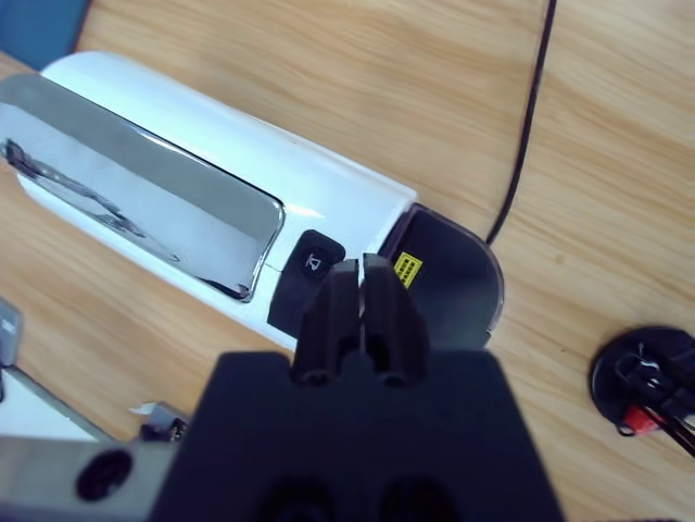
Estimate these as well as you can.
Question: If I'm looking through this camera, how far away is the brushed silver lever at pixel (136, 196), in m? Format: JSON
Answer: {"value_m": 0.142}

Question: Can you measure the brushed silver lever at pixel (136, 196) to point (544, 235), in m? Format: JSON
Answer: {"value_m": 0.329}

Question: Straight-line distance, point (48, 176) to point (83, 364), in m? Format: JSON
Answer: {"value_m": 0.430}

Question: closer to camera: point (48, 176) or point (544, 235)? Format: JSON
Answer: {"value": "point (48, 176)"}

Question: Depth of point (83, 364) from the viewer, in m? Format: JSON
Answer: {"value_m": 0.458}

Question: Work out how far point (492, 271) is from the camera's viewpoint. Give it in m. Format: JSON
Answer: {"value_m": 0.169}

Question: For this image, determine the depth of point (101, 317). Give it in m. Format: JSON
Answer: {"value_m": 0.437}

